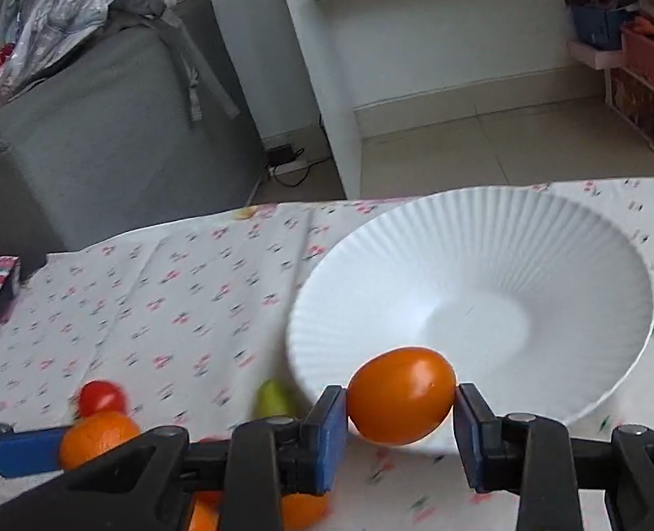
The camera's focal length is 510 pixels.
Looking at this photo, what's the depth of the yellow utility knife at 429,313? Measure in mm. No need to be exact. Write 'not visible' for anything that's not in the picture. not visible
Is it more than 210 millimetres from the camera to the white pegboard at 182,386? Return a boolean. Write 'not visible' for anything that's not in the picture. not visible
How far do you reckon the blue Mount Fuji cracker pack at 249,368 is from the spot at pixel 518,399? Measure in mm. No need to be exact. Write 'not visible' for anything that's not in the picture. not visible
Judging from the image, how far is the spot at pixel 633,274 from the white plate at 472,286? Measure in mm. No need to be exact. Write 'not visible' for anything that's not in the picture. 110 millimetres
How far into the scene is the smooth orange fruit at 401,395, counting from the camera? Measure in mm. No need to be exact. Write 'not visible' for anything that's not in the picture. 139 millimetres
